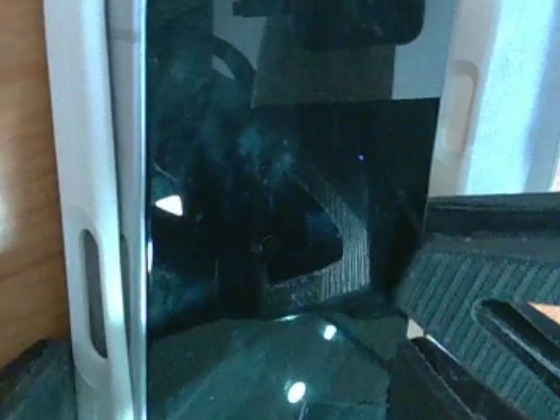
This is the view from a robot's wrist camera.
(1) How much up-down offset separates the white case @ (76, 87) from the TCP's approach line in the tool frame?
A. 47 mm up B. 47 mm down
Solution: A. 47 mm up
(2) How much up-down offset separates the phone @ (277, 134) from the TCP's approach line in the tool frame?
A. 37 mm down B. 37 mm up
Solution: B. 37 mm up
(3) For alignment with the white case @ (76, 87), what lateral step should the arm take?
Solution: 20 mm to the left
